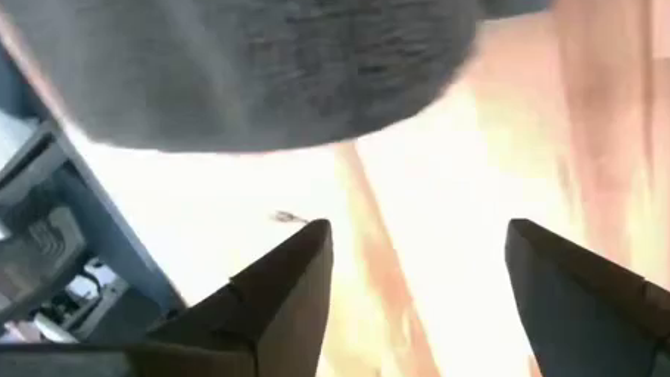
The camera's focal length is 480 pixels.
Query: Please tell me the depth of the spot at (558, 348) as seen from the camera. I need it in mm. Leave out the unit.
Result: 81
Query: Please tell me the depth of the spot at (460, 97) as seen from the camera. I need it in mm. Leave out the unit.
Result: 140
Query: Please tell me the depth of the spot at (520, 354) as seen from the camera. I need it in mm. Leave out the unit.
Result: 195
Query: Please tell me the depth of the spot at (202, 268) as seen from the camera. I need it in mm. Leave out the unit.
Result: 345
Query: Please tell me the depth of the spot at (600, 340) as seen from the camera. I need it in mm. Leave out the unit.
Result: 68
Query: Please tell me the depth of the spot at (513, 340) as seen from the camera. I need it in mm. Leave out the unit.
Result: 193
